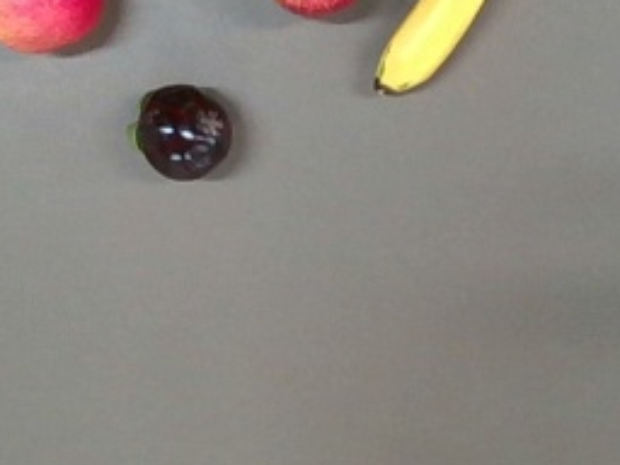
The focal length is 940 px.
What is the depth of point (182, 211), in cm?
63.8
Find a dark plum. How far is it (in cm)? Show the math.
Position in the image: (180, 131)
Endpoints: (146, 95), (216, 165)
Size in the image = √((216 - 146)² + (165 - 95)²) = 99 px
Actual size ≈ 6.2 cm
Distance from the camera = focal length × actual size / size in the image = 940 × 6.2 / 99 = 58.9 cm
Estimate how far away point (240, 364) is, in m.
0.648
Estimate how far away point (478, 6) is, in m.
0.580
